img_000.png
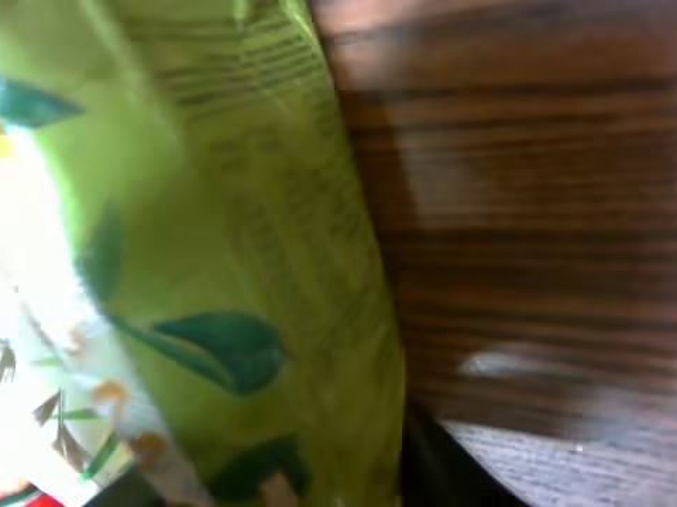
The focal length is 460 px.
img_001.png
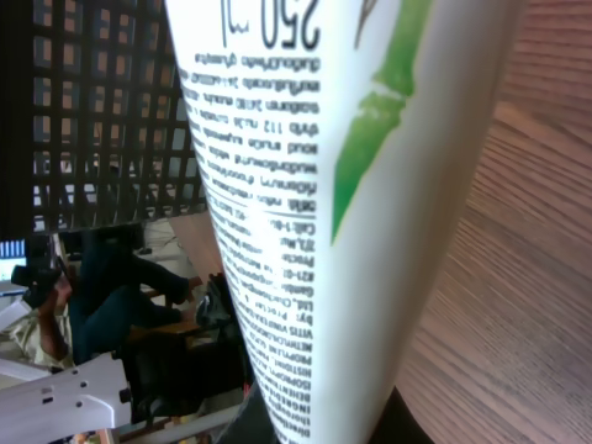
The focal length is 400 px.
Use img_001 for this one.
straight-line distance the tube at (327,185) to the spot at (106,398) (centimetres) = 44.9
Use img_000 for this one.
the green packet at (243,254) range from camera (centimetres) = 5.5
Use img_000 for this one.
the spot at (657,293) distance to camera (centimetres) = 7.7
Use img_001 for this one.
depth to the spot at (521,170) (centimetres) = 24.9
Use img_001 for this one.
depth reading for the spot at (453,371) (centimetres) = 29.5
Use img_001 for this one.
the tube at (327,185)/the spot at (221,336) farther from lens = spot at (221,336)
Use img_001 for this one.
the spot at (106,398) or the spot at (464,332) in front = spot at (464,332)
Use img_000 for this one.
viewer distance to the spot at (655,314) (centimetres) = 7.8
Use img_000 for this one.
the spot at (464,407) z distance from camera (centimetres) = 9.7
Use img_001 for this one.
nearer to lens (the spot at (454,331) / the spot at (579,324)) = spot at (579,324)
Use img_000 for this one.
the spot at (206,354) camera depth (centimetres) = 5.2
